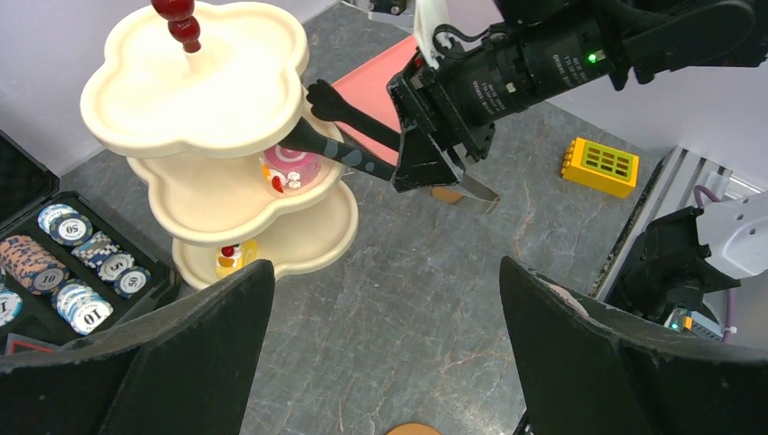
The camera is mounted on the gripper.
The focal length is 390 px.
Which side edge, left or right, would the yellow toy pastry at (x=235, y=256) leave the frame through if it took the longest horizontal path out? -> Right
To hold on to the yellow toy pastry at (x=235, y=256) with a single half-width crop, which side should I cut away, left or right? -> Right
